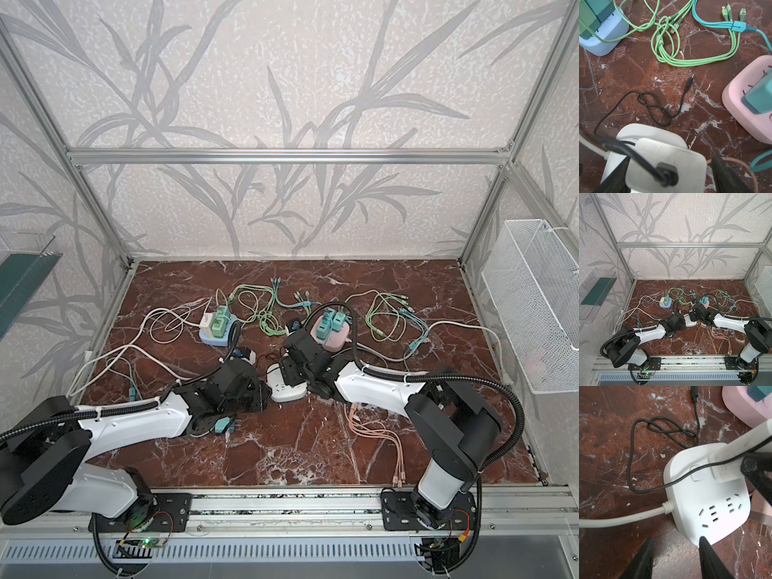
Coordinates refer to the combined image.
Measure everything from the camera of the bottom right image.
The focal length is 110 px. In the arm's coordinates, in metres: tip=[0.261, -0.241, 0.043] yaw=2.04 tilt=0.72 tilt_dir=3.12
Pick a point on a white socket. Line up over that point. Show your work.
White socket: at (707, 505)
Where the gripper would land: (663, 532)
Gap right in the image ≈ 0.037 m
Gap up in the image ≈ 0.029 m
Image right, in the arm's axes = (cos(yaw), sin(yaw)) = (cos(2.04), sin(2.04)) = (-0.452, 0.892)
Image up, in the arm's axes = (-sin(yaw), cos(yaw)) = (-0.892, -0.452)
Move = gap right * image right + gap up * image up = 0.037 * (-0.452, 0.892) + 0.029 * (-0.892, -0.452) = (-0.043, 0.020) m
New position = tip + move = (0.261, -0.241) + (-0.043, 0.020) = (0.218, -0.221) m
Length of the move = sqrt((-0.043)^2 + 0.020^2) = 0.047 m
Lined up to begin with (within 0.02 m)? 0.047 >= 0.02, so no
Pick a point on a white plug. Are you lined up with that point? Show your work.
White plug: at (750, 440)
Where the gripper would land: (663, 532)
Gap right in the image ≈ 0.044 m
Gap up in the image ≈ 0.076 m
Image right, in the arm's axes = (cos(yaw), sin(yaw)) = (cos(2.04), sin(2.04)) = (-0.452, 0.892)
Image up, in the arm's axes = (-sin(yaw), cos(yaw)) = (-0.892, -0.452)
Move = gap right * image right + gap up * image up = 0.044 * (-0.452, 0.892) + 0.076 * (-0.892, -0.452) = (-0.088, 0.005) m
New position = tip + move = (0.261, -0.241) + (-0.088, 0.005) = (0.173, -0.236) m
Length of the move = sqrt((-0.088)^2 + 0.005^2) = 0.088 m
Lined up (within 0.02 m)? 0.088 >= 0.02, so no
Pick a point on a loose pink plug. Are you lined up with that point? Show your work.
Loose pink plug: at (765, 517)
Where the gripper would land: (663, 532)
Gap right in the image ≈ 0.139 m
Gap up in the image ≈ 0.011 m
Image right, in the arm's axes = (cos(yaw), sin(yaw)) = (cos(2.04), sin(2.04)) = (-0.452, 0.892)
Image up, in the arm's axes = (-sin(yaw), cos(yaw)) = (-0.892, -0.452)
Move = gap right * image right + gap up * image up = 0.139 * (-0.452, 0.892) + 0.011 * (-0.892, -0.452) = (-0.073, 0.119) m
New position = tip + move = (0.261, -0.241) + (-0.073, 0.119) = (0.188, -0.122) m
Length of the move = sqrt((-0.073)^2 + 0.119^2) = 0.140 m
Lined up (within 0.02 m)? 0.140 >= 0.02, so no
